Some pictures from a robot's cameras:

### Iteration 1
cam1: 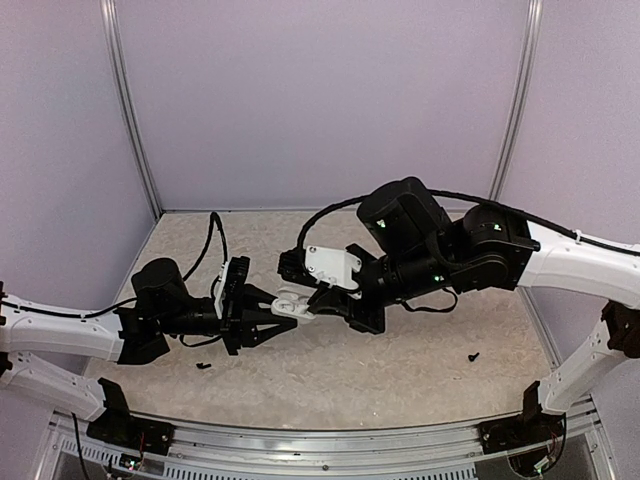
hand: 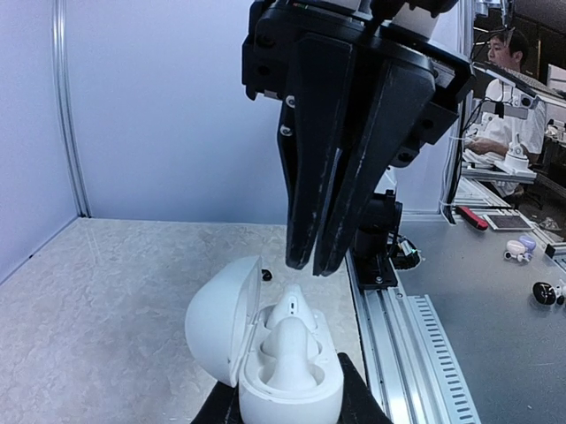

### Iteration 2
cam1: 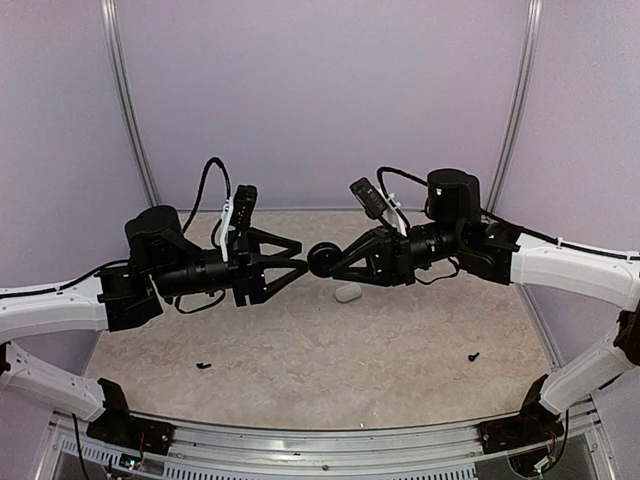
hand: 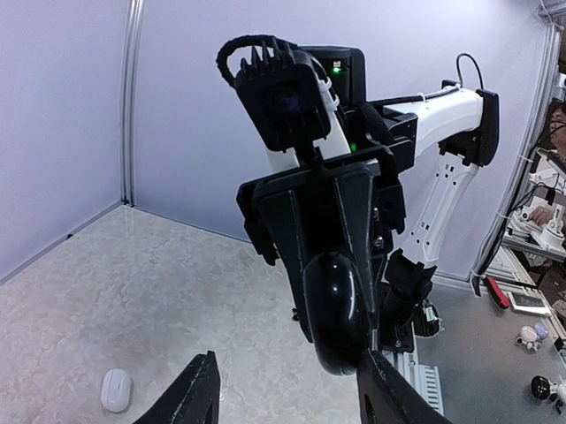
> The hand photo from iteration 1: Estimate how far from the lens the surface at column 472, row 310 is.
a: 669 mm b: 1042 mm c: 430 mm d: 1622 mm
c
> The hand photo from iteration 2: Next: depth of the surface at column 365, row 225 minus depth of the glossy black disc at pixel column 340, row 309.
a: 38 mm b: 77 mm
a
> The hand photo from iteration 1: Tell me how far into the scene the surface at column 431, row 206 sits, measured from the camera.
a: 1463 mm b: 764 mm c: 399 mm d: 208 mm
b
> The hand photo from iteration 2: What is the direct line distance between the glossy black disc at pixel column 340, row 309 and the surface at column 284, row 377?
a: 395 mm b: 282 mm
a
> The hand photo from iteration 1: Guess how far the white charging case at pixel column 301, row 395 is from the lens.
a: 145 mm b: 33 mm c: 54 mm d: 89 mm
c
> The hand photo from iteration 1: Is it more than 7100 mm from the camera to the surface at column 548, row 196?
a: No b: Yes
a
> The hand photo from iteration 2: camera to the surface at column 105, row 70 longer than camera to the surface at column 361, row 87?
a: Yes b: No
a
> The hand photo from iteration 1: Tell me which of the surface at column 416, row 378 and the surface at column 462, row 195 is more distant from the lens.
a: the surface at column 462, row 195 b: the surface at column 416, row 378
a
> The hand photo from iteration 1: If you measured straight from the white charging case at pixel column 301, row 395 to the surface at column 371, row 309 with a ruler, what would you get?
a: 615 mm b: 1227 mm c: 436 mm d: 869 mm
c
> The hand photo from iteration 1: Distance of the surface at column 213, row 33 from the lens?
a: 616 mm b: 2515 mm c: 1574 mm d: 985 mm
a
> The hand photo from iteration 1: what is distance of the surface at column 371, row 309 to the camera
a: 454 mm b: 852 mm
a
